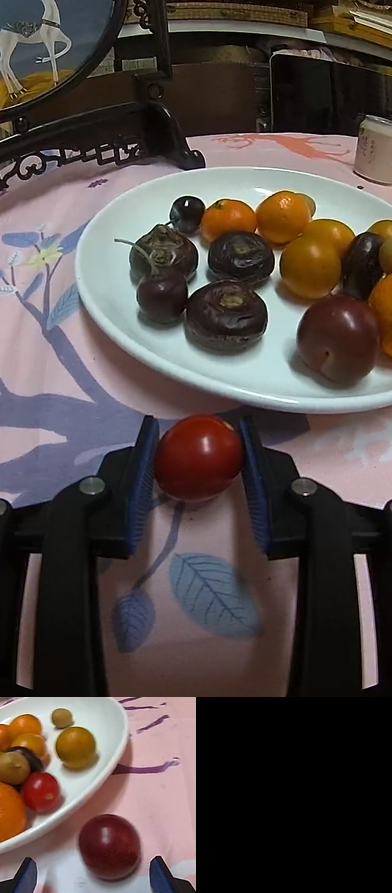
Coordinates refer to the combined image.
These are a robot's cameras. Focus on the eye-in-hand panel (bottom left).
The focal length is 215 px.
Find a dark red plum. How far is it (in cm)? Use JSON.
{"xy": [109, 846], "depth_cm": 10.9}
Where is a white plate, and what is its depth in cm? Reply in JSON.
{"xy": [97, 704], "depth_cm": 22.4}
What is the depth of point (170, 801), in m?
0.150
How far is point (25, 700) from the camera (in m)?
0.276
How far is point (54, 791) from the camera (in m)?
0.151
